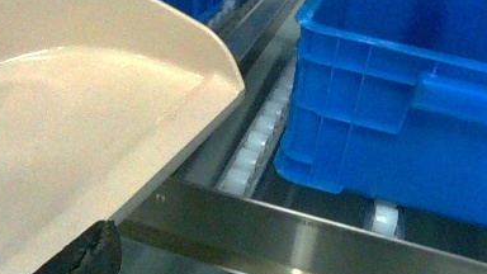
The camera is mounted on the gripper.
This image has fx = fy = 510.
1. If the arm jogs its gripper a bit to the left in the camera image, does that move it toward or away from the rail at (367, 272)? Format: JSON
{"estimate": "away from"}
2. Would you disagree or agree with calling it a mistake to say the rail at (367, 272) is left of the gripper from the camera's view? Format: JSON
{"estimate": "agree"}
